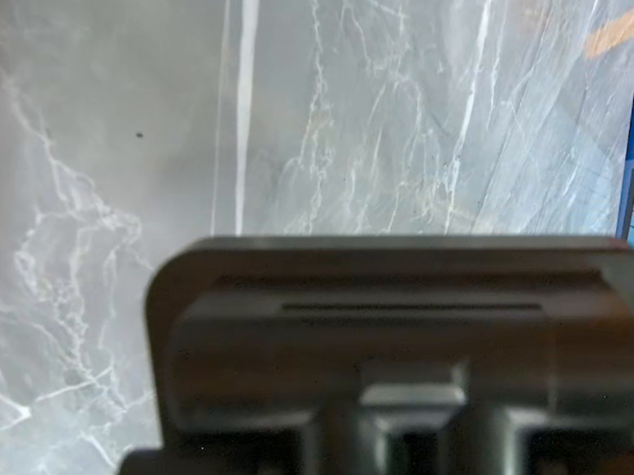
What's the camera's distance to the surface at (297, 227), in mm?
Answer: Maybe 200 mm.
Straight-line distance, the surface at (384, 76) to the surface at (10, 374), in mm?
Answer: 140 mm or so.
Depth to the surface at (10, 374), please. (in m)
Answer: 0.15 m from the camera.
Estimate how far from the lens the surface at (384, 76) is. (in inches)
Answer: I'd say 8 in.
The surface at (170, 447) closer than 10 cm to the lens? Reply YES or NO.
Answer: YES
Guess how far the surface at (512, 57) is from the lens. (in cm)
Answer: 26 cm, roughly.
